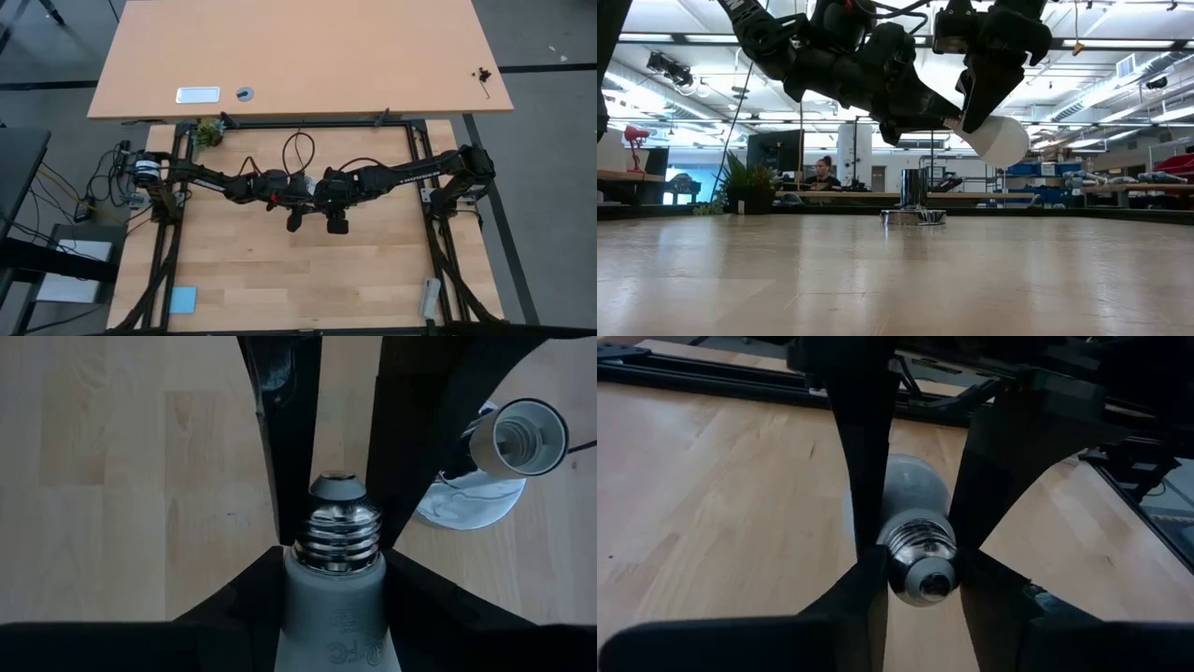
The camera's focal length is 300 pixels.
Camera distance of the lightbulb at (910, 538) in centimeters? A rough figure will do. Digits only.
10
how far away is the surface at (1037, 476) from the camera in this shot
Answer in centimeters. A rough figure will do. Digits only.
11
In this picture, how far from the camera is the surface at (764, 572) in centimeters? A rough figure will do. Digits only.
24
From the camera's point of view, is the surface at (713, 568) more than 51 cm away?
no
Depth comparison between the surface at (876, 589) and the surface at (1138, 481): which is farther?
surface at (1138, 481)
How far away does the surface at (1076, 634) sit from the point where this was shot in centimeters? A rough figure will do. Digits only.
5
